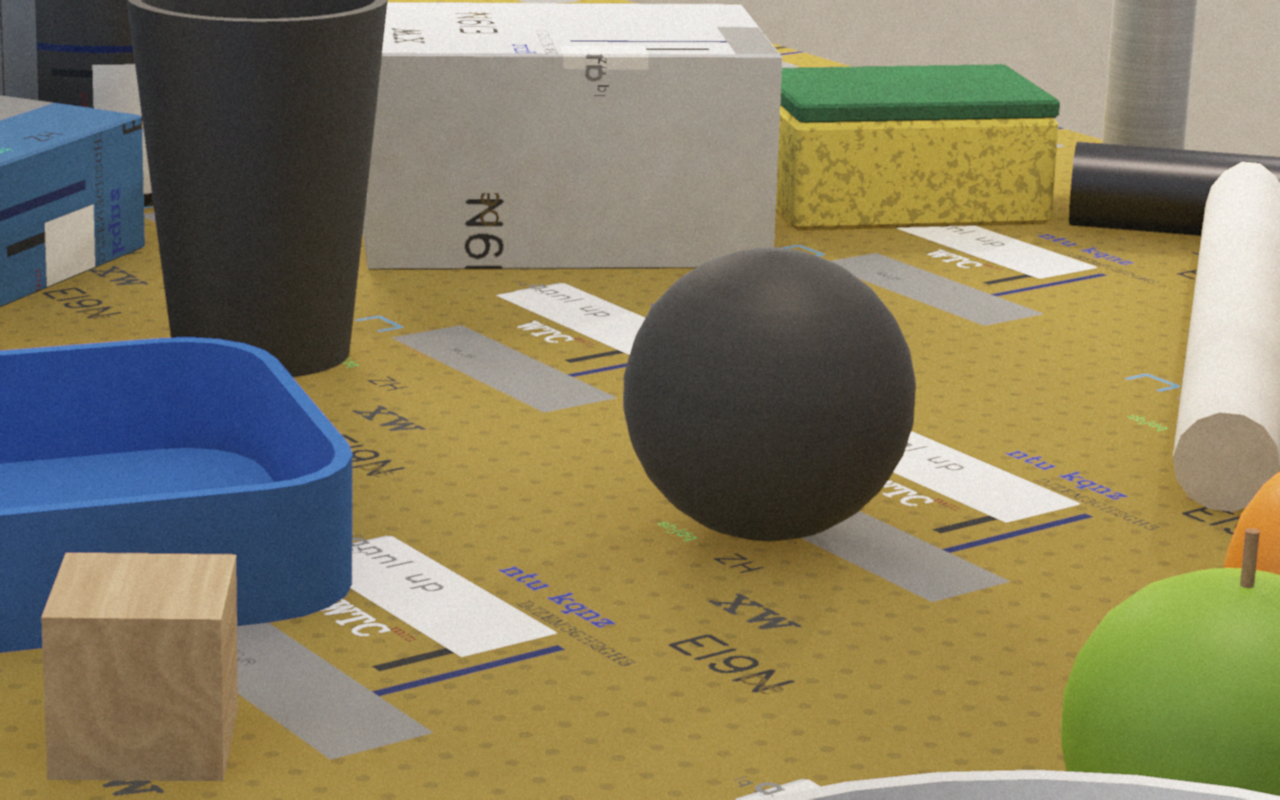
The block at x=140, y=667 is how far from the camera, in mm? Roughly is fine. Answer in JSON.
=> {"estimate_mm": 560}
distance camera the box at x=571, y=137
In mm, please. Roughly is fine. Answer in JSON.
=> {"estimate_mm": 894}
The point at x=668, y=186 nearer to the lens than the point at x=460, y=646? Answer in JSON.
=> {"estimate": false}
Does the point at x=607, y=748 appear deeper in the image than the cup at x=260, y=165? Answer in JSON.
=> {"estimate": false}
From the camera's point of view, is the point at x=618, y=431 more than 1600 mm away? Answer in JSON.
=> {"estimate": false}
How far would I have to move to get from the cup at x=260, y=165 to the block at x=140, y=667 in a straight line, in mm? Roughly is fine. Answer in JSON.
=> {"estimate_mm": 240}
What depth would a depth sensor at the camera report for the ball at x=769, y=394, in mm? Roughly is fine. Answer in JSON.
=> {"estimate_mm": 658}
